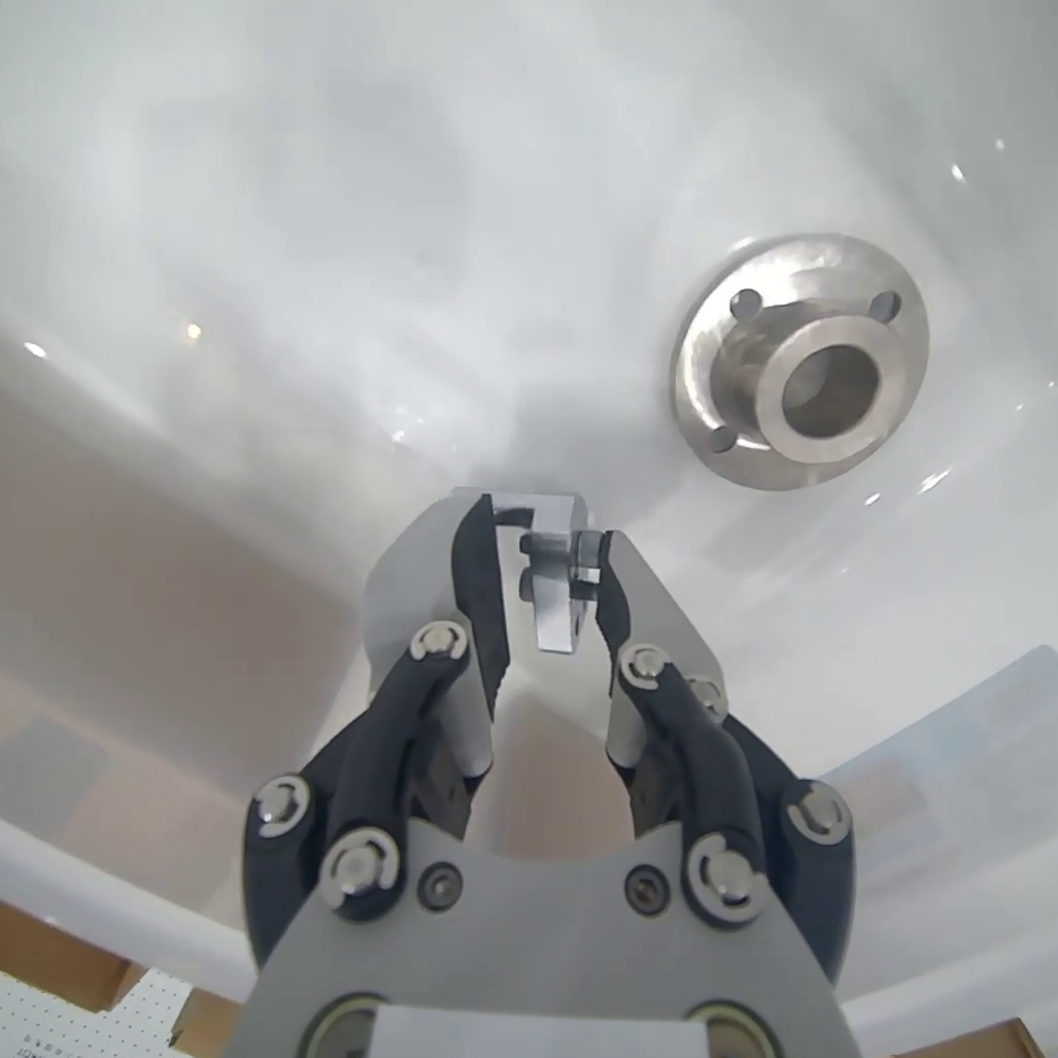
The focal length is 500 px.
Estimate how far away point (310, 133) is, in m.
0.097
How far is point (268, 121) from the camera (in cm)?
9.6
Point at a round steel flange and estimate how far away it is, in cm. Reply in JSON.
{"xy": [781, 386], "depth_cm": 10.3}
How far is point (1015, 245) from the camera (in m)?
0.097
